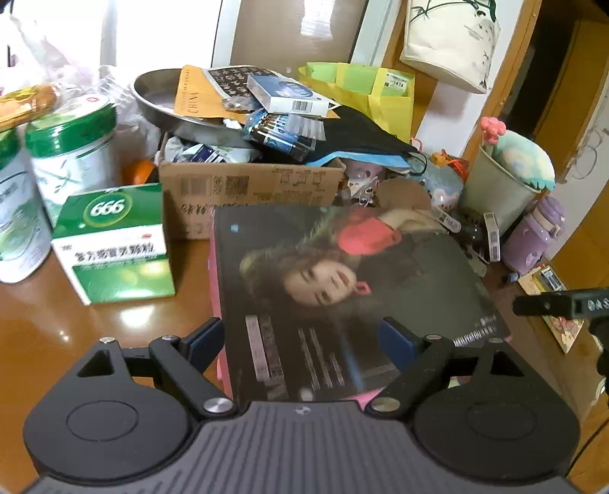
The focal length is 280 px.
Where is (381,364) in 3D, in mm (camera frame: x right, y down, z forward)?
(57, 80, 190)

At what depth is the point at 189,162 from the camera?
0.959 feet

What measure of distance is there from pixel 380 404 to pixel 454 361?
4.1 cm

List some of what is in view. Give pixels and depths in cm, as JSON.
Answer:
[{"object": "woman", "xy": [342, 281], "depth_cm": 23.8}, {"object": "cardboard carton", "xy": [251, 186], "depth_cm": 33.4}]

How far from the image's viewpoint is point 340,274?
24.3 cm

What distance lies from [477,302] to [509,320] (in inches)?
9.39

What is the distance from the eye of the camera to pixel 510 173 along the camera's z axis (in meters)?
0.44

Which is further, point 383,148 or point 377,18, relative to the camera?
point 377,18

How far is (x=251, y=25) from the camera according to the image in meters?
0.51

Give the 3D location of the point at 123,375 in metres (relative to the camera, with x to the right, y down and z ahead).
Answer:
(-0.052, 0.035, 0.065)

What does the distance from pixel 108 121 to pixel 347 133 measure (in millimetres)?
349

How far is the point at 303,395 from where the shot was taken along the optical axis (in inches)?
6.42

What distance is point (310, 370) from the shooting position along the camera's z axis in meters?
0.18

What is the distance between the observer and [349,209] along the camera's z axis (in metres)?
0.31

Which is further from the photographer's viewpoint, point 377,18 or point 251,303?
point 377,18

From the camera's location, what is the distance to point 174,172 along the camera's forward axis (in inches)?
11.52

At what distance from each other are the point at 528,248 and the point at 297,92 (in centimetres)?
54.3

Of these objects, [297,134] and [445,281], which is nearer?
[445,281]
